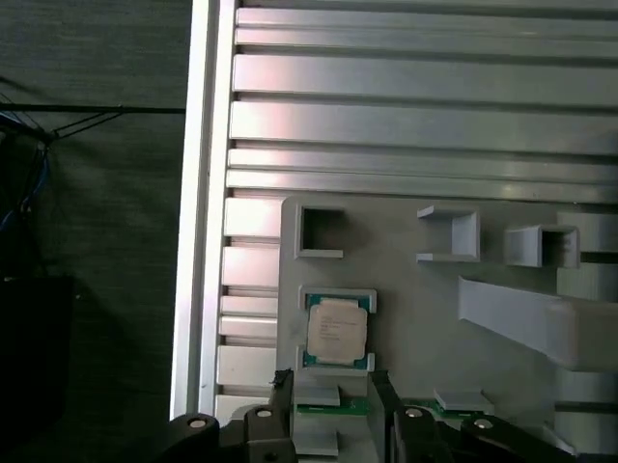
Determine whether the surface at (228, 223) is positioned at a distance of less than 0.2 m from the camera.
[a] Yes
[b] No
[b] No
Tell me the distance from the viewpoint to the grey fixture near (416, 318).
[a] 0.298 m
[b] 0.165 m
[a] 0.298 m
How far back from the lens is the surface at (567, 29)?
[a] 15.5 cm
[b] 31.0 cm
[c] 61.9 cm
[b] 31.0 cm
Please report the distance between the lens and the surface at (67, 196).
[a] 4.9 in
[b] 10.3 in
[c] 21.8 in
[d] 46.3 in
[d] 46.3 in
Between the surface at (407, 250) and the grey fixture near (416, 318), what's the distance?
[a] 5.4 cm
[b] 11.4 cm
[a] 5.4 cm
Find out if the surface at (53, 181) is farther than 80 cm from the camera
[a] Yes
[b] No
[a] Yes
